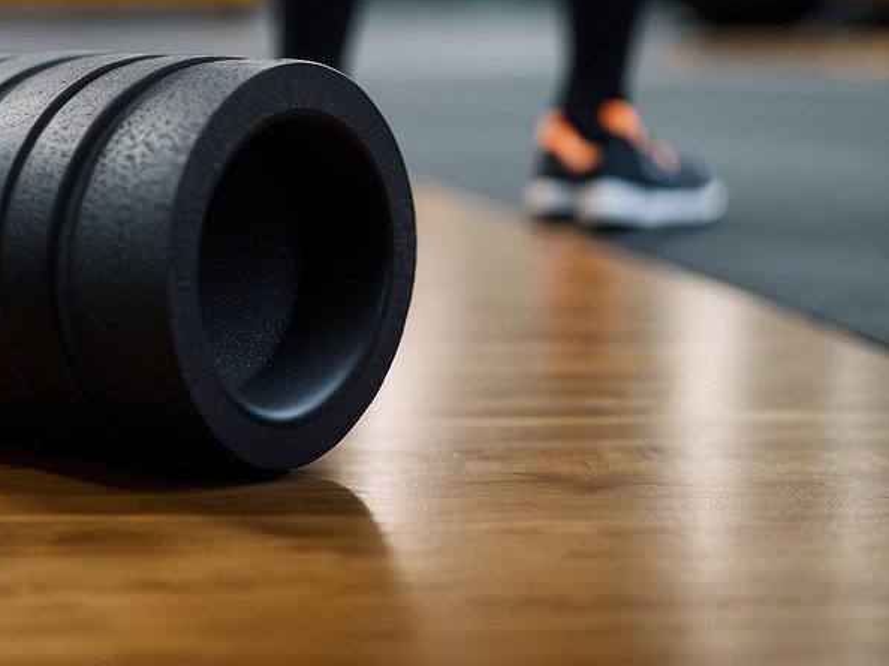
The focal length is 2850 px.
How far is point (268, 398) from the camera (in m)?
1.939
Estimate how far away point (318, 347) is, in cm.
196.9
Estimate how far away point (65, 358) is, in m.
1.904
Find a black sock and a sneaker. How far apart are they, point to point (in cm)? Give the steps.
Black sock: at (600, 26), depth ≈ 286.7 cm
Sneaker: at (617, 177), depth ≈ 280.8 cm
Offset in the image plane ≈ 14.9 cm
Depth offset = 286.7 - 280.8 = 5.9 cm
Distance = √(offset in the image plane² + depth offset²) = √(14.9² + 5.9²) = 16.0 cm
